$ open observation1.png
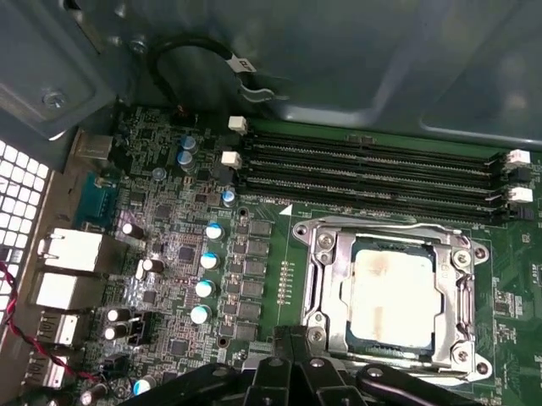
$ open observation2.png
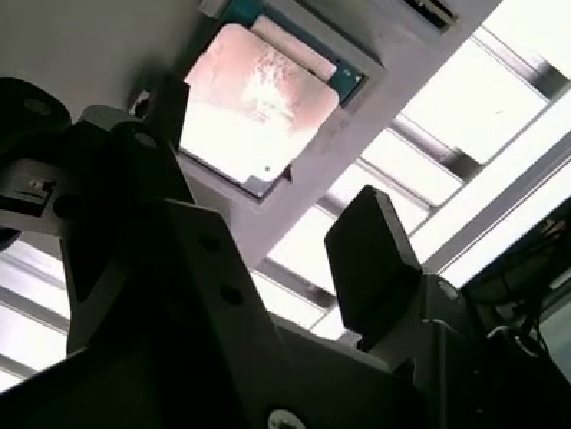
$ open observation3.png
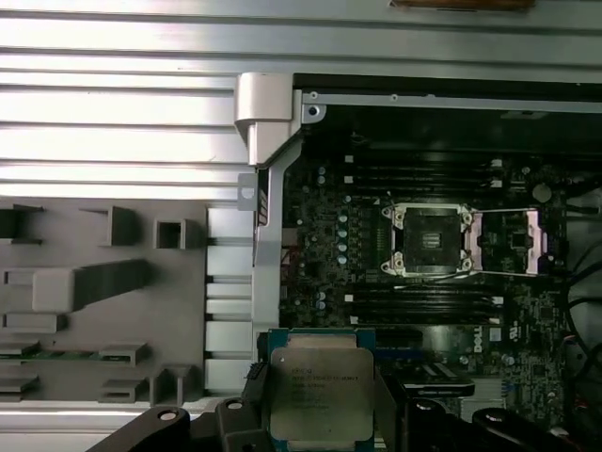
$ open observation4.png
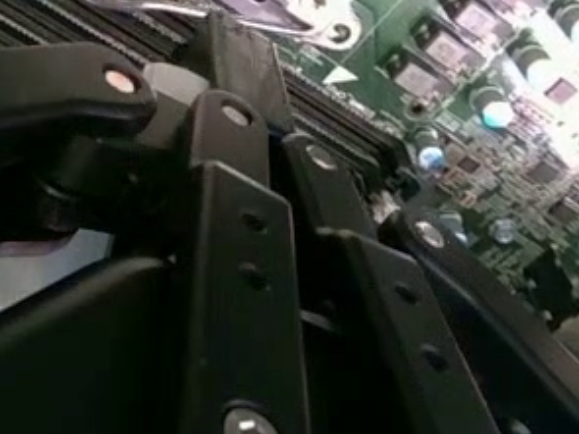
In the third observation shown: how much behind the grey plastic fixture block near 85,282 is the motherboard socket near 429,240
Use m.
0.111
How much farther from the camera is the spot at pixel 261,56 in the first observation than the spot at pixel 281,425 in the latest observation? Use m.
0.081
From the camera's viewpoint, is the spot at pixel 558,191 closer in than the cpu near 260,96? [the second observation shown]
No
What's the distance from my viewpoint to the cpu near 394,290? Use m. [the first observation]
0.165
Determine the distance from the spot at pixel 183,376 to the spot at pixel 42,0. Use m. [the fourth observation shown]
0.140
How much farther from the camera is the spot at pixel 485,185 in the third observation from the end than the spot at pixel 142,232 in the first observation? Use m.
0.041
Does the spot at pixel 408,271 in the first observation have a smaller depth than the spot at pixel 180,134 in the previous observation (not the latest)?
Yes
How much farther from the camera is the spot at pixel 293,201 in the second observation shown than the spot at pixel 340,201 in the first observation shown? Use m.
0.028
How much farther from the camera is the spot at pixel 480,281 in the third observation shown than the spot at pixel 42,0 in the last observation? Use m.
0.196
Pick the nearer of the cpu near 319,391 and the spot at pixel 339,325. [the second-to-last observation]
cpu near 319,391
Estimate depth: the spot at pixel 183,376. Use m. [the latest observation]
0.071
